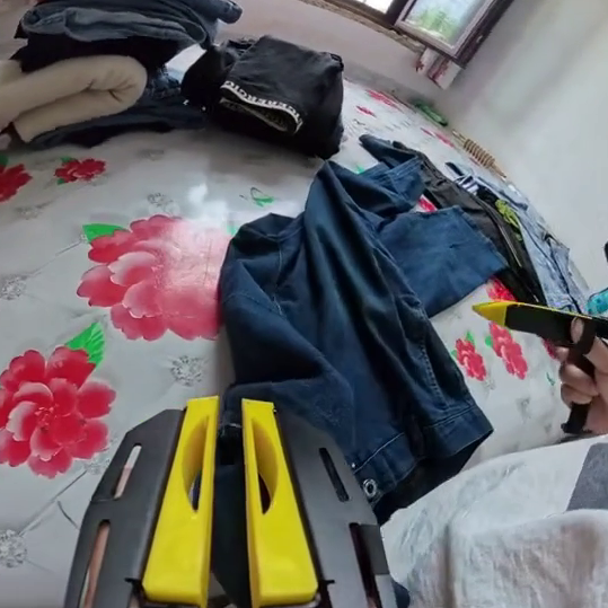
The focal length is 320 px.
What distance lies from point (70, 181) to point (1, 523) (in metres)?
0.482

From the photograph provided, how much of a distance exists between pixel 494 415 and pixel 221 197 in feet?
1.824

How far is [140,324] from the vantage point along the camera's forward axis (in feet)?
1.004

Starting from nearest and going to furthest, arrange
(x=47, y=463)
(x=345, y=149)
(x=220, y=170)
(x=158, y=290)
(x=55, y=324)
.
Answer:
1. (x=47, y=463)
2. (x=55, y=324)
3. (x=158, y=290)
4. (x=220, y=170)
5. (x=345, y=149)

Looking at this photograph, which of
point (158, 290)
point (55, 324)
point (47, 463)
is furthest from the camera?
point (158, 290)

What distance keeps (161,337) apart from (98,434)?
0.391ft

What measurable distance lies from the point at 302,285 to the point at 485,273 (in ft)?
1.809

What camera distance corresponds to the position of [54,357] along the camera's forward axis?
248 millimetres

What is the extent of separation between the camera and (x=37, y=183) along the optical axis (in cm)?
38.3

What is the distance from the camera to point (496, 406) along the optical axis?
480 millimetres

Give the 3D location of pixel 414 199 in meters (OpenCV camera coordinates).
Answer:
(0.273, -0.266, 0.774)

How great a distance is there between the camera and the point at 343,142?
855 millimetres

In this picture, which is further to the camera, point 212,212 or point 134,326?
point 212,212

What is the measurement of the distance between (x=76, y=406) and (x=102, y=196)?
322mm

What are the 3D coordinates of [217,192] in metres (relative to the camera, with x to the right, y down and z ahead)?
(-0.129, -0.183, 0.493)

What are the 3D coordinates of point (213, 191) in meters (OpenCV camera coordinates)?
(-0.134, -0.185, 0.492)

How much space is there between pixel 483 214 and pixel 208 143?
0.752 meters

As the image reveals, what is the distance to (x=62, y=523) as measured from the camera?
0.534ft

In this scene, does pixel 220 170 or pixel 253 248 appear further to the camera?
pixel 220 170

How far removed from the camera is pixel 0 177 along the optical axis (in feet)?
1.206

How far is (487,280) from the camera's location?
29.14 inches

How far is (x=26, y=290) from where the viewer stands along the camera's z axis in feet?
0.904

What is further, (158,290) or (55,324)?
(158,290)
